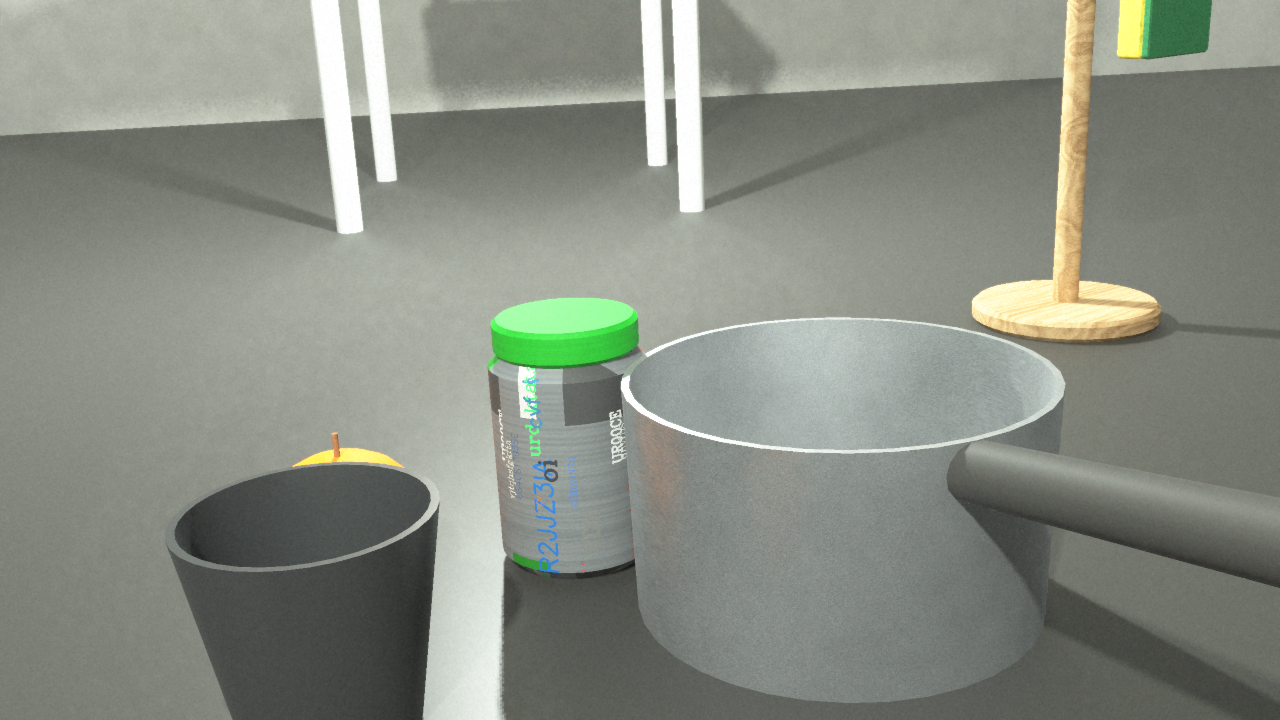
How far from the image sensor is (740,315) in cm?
94.2

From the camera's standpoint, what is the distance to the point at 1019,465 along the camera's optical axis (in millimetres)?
381

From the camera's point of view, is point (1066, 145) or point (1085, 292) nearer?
point (1066, 145)

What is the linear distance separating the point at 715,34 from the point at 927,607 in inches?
94.86

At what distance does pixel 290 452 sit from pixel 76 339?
0.364m

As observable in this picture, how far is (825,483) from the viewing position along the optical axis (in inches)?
16.10

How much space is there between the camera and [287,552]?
1.483ft

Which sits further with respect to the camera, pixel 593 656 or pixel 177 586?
pixel 177 586

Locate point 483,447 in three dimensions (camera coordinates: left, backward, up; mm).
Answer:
(88, -694, -49)

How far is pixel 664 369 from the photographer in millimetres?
533

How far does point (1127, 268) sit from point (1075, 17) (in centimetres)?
28.0

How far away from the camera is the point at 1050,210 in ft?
4.222

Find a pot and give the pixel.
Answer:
(879,525)

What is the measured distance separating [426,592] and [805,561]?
128 millimetres

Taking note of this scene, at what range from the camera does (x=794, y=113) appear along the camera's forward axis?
2.317 m

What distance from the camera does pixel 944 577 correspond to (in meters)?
0.422

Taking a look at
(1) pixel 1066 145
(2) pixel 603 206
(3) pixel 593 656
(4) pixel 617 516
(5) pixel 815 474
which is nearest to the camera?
(5) pixel 815 474

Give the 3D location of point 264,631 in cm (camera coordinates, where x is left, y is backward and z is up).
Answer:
(11.6, -38.1, -8.4)
